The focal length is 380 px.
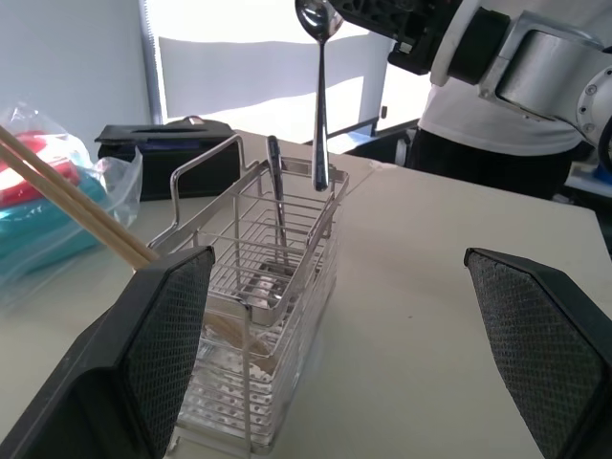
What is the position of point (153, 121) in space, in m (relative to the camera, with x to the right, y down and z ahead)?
(-0.378, -0.269, 0.930)

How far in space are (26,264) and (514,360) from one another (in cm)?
44.5

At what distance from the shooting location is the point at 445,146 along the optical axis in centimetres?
92.7

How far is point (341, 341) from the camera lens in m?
0.340

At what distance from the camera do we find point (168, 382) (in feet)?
0.233

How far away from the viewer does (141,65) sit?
2.826 ft

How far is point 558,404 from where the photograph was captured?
65mm

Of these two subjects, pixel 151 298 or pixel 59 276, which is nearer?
pixel 151 298

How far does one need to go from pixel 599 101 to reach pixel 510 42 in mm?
63

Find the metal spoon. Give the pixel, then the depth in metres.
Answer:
(320, 106), 0.242 metres

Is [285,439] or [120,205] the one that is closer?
[285,439]

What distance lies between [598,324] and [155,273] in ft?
0.262

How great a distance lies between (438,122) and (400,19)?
74.0cm

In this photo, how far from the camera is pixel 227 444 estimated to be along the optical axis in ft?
0.825

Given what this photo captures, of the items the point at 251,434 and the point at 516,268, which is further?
the point at 251,434

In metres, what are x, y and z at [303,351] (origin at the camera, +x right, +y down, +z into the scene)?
(-0.003, 0.100, 0.313)

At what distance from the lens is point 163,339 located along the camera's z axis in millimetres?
69

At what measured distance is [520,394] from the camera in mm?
77
